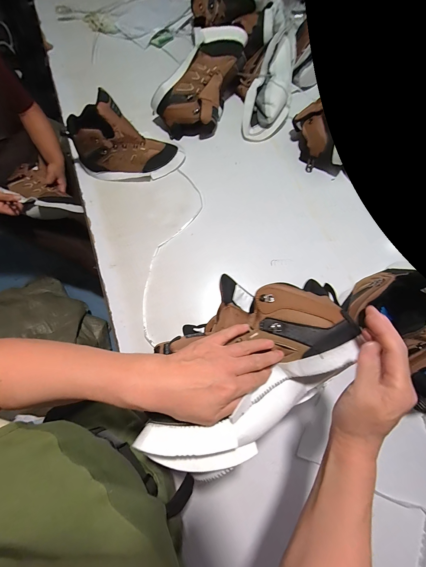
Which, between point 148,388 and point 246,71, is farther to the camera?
point 246,71

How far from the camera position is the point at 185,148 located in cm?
71.7

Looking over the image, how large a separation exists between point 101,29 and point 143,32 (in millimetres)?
184

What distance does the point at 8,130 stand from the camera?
31.18 inches

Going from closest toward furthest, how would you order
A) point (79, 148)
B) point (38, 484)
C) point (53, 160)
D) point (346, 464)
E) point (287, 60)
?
1. point (38, 484)
2. point (346, 464)
3. point (79, 148)
4. point (287, 60)
5. point (53, 160)

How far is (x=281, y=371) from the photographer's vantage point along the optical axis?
0.32 meters

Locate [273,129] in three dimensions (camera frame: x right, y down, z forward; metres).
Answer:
(0.180, -0.458, 0.719)

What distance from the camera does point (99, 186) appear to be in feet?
2.25

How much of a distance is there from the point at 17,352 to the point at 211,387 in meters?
0.21

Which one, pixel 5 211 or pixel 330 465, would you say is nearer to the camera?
pixel 330 465

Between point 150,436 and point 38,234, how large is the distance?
0.94 m

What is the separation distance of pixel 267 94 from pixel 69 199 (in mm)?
670

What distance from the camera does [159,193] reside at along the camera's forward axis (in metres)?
0.68

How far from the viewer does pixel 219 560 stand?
1.405 ft

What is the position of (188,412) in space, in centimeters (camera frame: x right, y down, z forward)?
(-2.4, 12.8, 24.0)

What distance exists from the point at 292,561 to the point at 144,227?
2.111ft

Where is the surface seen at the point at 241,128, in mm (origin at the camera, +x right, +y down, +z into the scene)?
(86, -462, 719)

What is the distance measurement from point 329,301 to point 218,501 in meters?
0.44

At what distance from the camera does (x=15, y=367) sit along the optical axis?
9.68 inches

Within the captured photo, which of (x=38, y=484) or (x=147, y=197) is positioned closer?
(x=38, y=484)

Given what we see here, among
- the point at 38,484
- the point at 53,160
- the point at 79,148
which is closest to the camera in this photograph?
the point at 38,484

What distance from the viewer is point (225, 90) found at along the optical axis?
2.519 ft

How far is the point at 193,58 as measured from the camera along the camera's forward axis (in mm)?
635
